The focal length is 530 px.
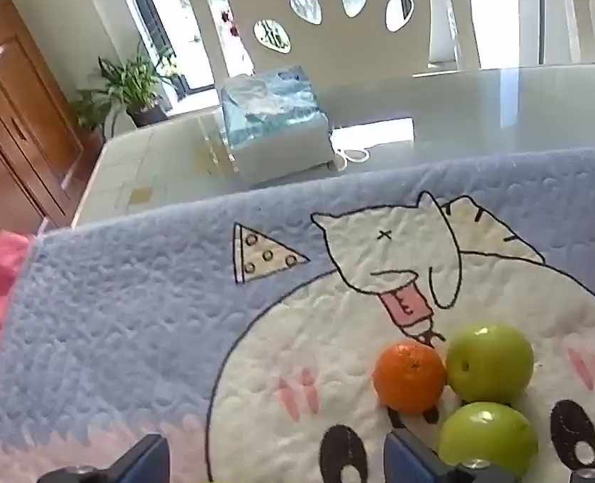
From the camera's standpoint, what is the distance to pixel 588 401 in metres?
0.27

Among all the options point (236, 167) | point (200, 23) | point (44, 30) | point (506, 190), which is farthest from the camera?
point (44, 30)

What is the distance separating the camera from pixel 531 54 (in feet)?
3.81

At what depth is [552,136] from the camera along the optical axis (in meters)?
0.47

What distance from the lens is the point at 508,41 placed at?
48.97 inches

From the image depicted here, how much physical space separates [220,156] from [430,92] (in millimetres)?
240

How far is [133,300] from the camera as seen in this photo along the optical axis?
1.275ft

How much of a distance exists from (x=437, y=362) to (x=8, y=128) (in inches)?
63.39

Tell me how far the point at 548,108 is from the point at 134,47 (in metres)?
1.75

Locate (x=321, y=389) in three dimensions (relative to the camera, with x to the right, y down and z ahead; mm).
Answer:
(15, 89, 310)

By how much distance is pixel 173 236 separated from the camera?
0.42 metres

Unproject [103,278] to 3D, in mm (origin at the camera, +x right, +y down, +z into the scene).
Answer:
(-157, 28, 409)

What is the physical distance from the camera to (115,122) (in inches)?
77.86

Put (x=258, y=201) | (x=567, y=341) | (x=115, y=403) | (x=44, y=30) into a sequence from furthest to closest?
(x=44, y=30) → (x=258, y=201) → (x=115, y=403) → (x=567, y=341)

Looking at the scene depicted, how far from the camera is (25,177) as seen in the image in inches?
60.85

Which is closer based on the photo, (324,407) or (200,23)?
(324,407)

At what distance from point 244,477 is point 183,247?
196mm

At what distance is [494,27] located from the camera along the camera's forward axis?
1349 millimetres

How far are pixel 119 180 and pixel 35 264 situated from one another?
0.553 ft

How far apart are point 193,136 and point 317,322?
33.2 centimetres

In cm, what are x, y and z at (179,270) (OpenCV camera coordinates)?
(-9.1, 2.1, 39.9)

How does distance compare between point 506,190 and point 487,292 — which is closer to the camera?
point 487,292

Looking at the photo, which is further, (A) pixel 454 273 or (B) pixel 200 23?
(B) pixel 200 23
